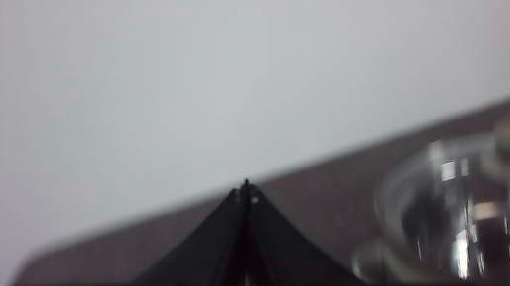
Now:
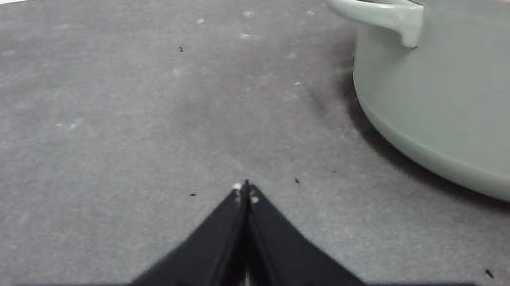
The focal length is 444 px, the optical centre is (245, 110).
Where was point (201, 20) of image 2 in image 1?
hidden
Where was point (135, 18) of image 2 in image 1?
hidden
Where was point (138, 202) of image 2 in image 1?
out of view
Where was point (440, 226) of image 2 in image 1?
out of view
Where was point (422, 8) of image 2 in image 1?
out of view
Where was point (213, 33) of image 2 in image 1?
hidden
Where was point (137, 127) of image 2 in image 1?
out of view
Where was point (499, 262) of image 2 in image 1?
out of view
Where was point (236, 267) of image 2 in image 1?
on the gripper
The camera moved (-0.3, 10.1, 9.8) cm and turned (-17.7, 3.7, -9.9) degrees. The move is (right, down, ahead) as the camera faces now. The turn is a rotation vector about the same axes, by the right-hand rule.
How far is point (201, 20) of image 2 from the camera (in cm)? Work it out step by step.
In image 1: hidden, so can't triangulate
Depth by eye ≈ 58.0 cm
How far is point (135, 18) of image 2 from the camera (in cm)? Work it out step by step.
In image 1: hidden, so can't triangulate
Depth by eye ≈ 60.6 cm
